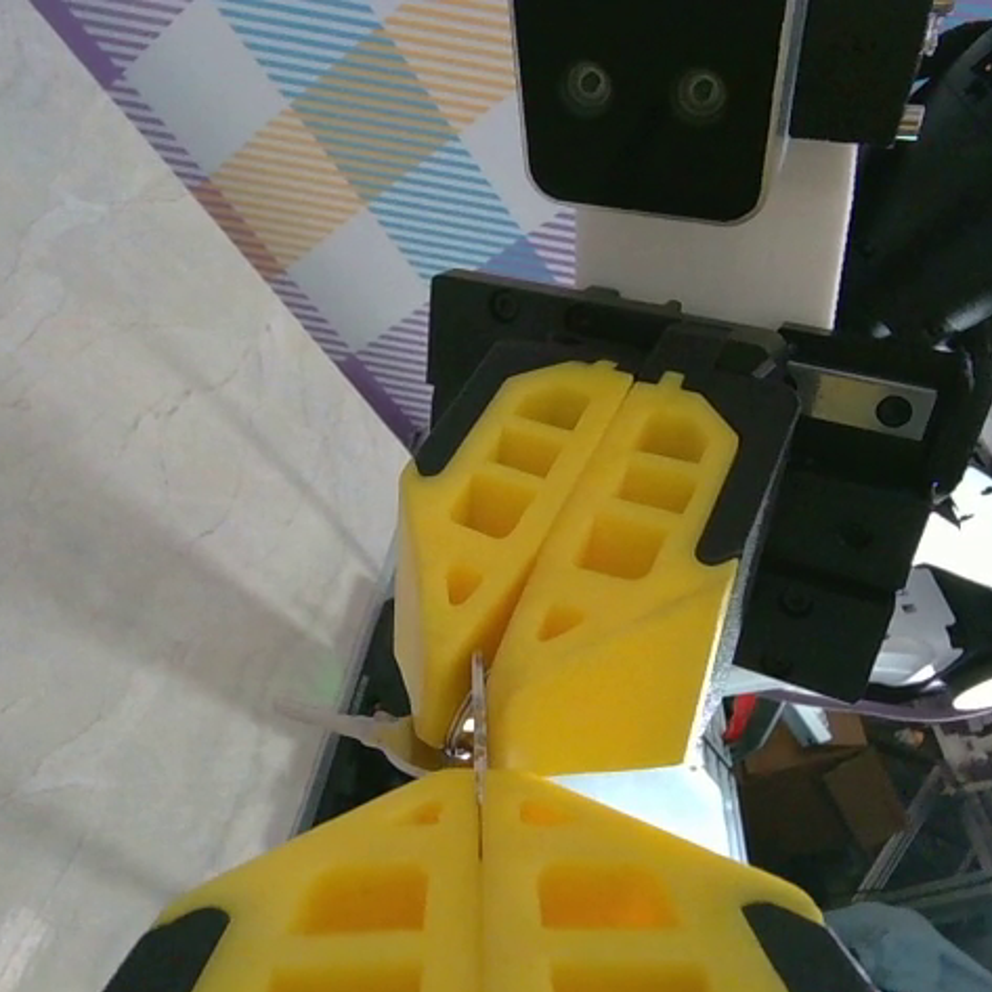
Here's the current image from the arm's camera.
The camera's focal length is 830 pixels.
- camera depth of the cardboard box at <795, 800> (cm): 300.1
